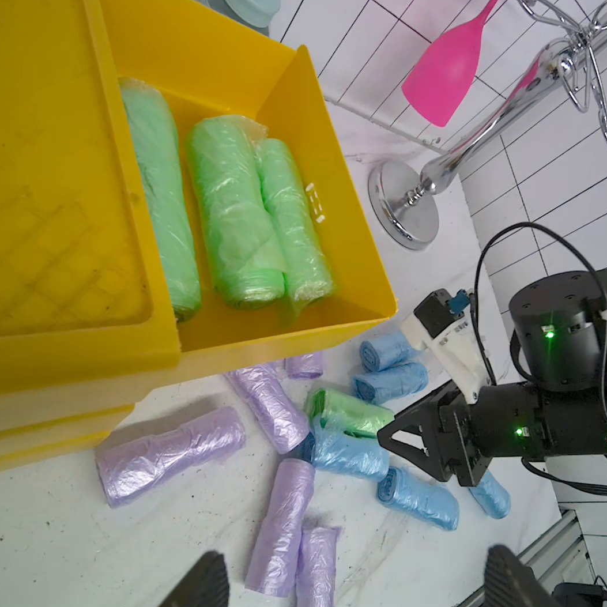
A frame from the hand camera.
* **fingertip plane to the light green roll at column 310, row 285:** 17.2 centimeters
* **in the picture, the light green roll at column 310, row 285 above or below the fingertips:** Above
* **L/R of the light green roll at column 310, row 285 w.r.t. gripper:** Left
